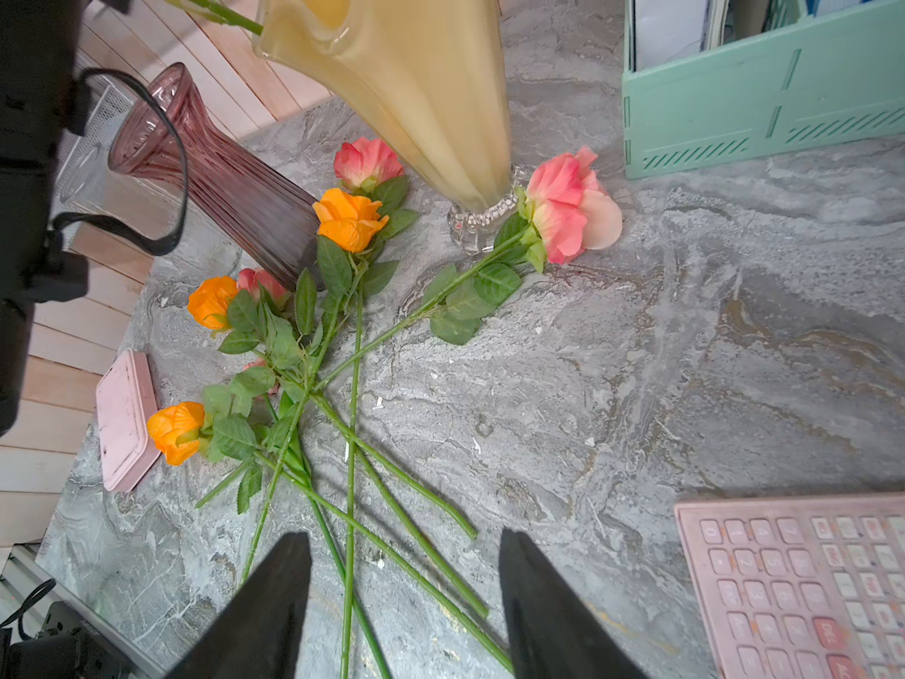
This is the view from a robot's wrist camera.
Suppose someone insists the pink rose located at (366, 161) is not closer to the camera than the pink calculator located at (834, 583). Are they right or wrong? Right
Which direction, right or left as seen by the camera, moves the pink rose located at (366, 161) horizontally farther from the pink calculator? Left
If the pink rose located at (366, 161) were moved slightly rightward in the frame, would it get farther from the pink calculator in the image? No
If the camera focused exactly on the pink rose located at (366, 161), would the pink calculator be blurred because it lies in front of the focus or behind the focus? In front of the focus
